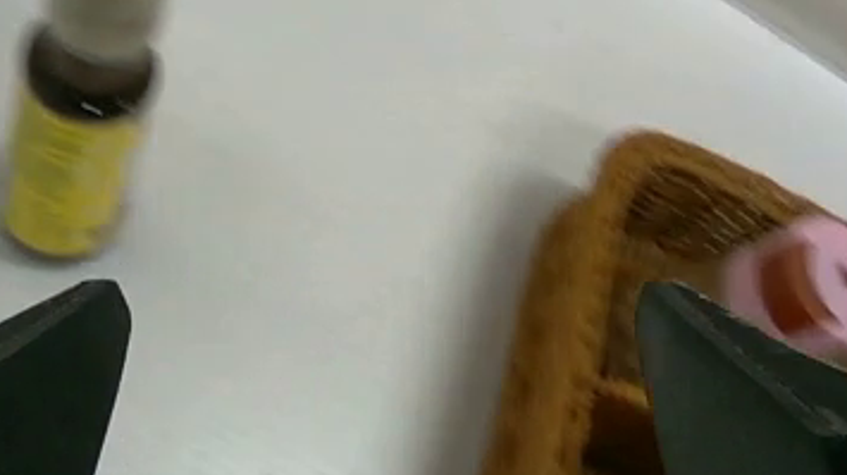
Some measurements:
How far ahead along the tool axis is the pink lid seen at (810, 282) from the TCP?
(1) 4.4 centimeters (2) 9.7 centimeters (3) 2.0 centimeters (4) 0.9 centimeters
2
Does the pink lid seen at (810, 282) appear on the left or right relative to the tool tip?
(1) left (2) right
2
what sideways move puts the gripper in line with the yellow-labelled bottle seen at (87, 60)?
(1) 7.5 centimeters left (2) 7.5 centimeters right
1
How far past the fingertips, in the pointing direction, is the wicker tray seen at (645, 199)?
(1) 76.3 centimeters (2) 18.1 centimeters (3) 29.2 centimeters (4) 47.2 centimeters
2
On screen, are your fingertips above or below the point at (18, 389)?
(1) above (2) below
1
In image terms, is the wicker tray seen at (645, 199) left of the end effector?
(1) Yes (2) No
2
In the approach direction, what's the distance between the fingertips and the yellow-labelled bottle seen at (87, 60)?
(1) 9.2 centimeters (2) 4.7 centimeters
1
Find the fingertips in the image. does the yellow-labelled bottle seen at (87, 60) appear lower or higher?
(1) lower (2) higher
2
